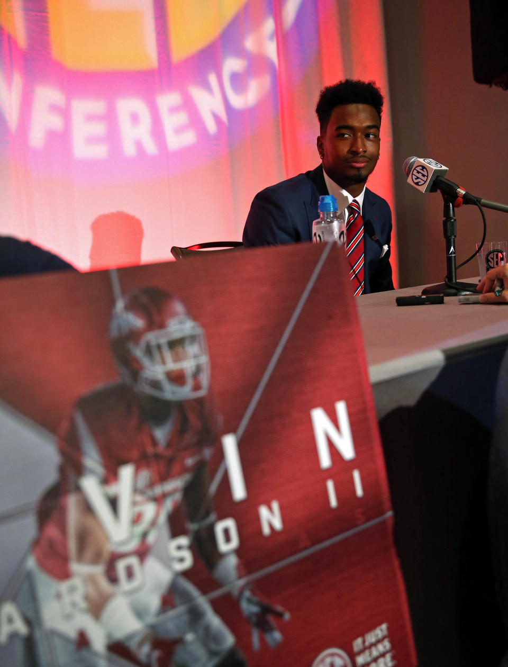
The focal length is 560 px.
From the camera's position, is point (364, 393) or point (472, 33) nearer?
point (364, 393)

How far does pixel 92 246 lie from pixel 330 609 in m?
2.12

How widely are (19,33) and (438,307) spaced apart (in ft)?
6.36

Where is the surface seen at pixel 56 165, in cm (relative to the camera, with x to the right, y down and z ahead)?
(-78, -66, 222)

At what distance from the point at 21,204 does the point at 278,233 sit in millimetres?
1116

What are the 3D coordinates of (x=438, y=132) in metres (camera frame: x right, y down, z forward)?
(0.93, -1.01, 2.83)

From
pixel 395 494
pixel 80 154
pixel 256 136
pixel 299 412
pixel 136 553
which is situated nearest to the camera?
pixel 136 553

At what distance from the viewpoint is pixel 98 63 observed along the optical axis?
7.38ft

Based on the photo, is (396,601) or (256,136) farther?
(256,136)

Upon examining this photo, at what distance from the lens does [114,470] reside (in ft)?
1.22

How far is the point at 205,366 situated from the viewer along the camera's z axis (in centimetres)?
42

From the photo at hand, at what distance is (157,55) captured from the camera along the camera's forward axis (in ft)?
7.70

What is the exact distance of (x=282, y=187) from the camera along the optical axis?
5.72 feet

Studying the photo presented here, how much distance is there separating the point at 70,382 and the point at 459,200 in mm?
1117

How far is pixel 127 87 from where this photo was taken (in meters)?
2.30

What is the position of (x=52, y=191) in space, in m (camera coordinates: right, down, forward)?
(-0.80, -0.56, 2.23)

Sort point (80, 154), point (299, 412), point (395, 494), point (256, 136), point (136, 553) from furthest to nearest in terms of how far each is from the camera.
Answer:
point (256, 136) → point (80, 154) → point (395, 494) → point (299, 412) → point (136, 553)

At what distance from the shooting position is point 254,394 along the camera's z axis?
0.44 meters

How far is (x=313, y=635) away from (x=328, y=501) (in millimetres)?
102

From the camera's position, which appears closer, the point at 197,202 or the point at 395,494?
the point at 395,494

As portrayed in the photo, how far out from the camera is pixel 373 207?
198cm

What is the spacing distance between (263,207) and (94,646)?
1483 mm

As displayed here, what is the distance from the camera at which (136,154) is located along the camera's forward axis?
7.71 ft
